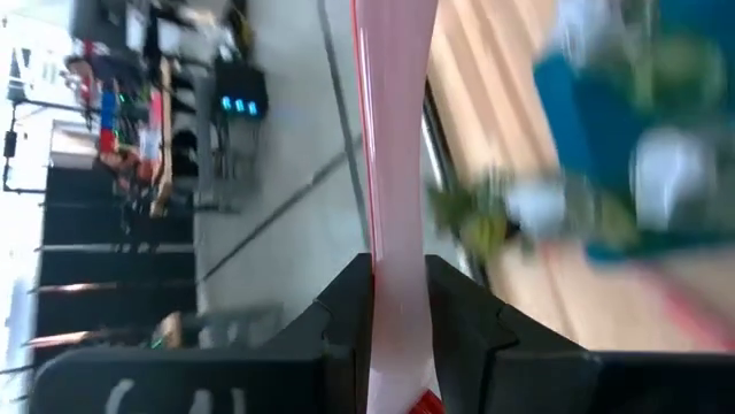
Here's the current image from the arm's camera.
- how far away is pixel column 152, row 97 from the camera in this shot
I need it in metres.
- About 3.378 metres.
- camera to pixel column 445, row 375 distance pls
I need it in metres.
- About 0.094 metres.
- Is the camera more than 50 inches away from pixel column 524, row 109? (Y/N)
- N.
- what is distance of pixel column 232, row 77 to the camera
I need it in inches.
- About 135.1 inches.
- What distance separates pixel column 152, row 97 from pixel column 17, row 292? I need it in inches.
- About 83.2 inches.
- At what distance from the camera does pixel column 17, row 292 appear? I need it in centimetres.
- About 328.9 centimetres.
